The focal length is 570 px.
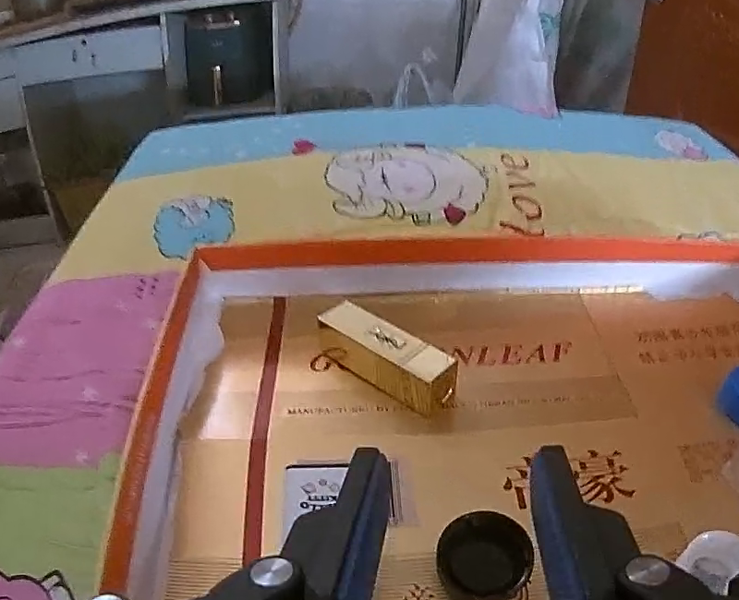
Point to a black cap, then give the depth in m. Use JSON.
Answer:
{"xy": [484, 560], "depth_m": 0.155}

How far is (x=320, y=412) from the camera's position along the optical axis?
217 mm

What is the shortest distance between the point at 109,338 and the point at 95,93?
174.4 centimetres

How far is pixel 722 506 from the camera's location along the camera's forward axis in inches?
6.67

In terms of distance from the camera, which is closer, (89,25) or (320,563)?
(320,563)

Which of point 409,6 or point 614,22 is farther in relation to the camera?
point 409,6

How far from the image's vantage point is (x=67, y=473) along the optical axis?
0.196 metres

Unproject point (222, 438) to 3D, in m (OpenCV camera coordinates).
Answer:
(-0.057, 0.052, 0.208)

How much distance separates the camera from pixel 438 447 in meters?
0.202

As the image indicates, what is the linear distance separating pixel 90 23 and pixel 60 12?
172mm

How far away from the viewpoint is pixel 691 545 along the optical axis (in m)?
0.150

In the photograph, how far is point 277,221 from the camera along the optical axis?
337 mm

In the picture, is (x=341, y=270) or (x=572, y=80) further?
(x=572, y=80)

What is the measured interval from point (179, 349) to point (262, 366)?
0.120 feet

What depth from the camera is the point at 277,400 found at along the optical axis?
0.731ft

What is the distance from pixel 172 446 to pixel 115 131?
1837mm

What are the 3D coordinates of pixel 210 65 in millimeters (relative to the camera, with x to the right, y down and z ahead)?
(-494, -691, 1545)

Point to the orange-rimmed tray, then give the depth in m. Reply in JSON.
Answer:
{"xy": [469, 253], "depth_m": 0.258}

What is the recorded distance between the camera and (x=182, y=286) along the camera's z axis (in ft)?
0.771
